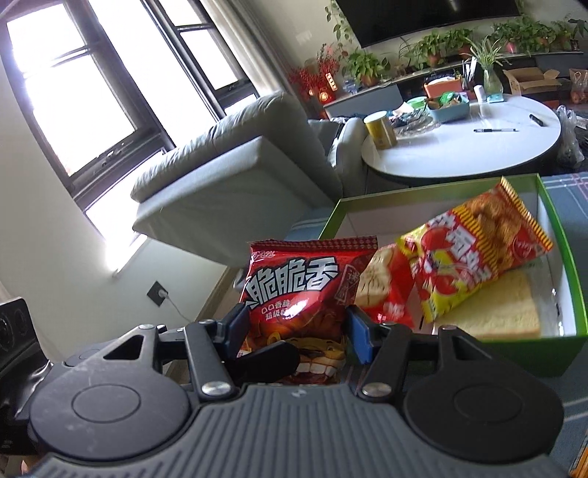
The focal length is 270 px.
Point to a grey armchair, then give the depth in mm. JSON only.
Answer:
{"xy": [235, 184], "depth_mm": 531}

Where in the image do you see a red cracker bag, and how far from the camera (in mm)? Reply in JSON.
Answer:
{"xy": [382, 291], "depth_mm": 240}

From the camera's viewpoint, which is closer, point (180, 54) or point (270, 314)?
point (270, 314)

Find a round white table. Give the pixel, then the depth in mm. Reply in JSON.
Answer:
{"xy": [463, 143], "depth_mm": 640}

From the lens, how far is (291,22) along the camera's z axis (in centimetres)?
184.4

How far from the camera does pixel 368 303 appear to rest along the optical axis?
24.6 cm

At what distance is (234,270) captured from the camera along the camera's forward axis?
4.918 ft

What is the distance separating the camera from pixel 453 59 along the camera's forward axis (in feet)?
5.05

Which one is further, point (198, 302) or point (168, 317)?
point (198, 302)

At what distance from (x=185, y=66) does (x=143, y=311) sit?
1.59 metres

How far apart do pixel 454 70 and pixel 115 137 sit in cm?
233.3

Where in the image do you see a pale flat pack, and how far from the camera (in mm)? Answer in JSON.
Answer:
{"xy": [496, 313], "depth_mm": 184}

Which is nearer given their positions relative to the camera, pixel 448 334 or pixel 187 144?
pixel 448 334

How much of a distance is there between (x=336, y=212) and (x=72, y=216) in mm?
1002

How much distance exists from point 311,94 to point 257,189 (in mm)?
1990

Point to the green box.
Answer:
(566, 265)

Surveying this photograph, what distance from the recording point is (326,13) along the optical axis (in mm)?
1705

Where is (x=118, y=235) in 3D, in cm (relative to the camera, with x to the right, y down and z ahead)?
(-78.0, -4.0, 100.6)

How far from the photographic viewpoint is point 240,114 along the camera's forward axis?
0.55m

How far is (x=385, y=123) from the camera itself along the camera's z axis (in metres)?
0.80

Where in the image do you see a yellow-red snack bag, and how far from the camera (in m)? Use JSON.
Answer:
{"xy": [474, 254], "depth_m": 0.201}

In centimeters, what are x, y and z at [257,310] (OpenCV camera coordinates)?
(-2.1, 3.3, 13.7)

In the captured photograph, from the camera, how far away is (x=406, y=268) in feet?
0.80
